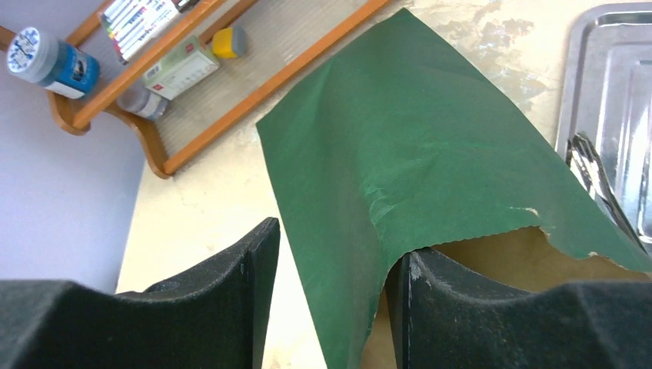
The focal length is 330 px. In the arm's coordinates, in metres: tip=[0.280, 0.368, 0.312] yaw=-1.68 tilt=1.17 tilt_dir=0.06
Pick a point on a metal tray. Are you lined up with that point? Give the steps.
Metal tray: pixel (605, 111)
Going straight down, the gripper lands at: (417, 253)
Gap right in the picture ≈ 0.219 m
Gap up in the picture ≈ 0.152 m
Picture right, in the arm's axes = (cos(yaw), sin(yaw)) = (cos(-1.68), sin(-1.68)) = (-0.109, -0.994)
Picture up, in the arm's axes = (-sin(yaw), cos(yaw)) = (0.994, -0.109)
Move = gap right × picture right + gap up × picture up = 0.219 × (-0.109, -0.994) + 0.152 × (0.994, -0.109) = (0.127, -0.234) m
Goal = tip + move = (0.280, 0.368) + (0.127, -0.234) = (0.407, 0.134) m
Length of the move = √(0.127² + (-0.234)²) = 0.266 m
Lined up (within 0.02 m)? 0.266 ≥ 0.02, so no
